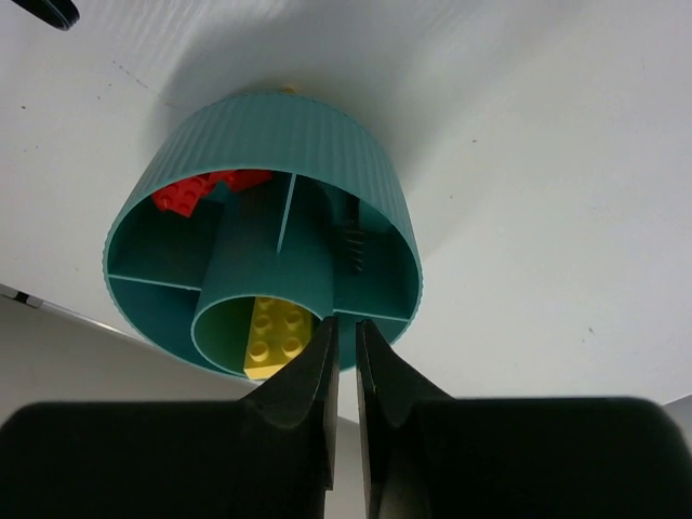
**From this vantage point, how far off is the yellow lego, in mm? Write "can't see it" for anything that's not in the picture.**
204

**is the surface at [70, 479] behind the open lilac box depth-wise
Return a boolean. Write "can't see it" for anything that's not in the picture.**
can't see it

